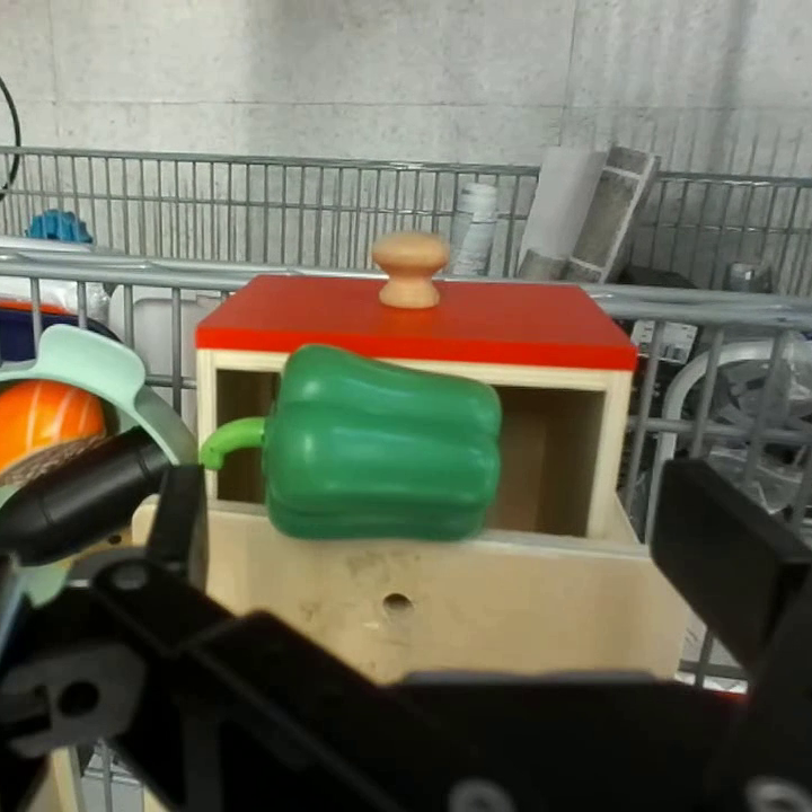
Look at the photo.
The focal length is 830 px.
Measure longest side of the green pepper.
67 mm
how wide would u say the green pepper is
45 mm
